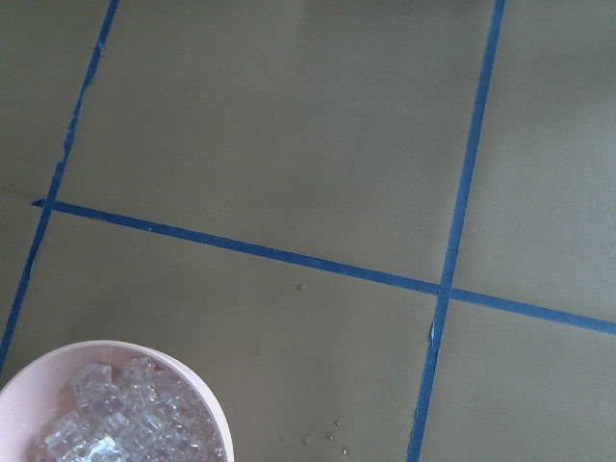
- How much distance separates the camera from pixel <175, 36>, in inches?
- 18.7 inches
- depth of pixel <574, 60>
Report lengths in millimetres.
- 429 millimetres
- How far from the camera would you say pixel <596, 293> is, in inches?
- 15.6 inches
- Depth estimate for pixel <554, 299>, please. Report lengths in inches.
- 15.7 inches
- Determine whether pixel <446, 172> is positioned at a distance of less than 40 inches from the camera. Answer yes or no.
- Yes
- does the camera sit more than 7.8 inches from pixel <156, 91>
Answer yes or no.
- Yes
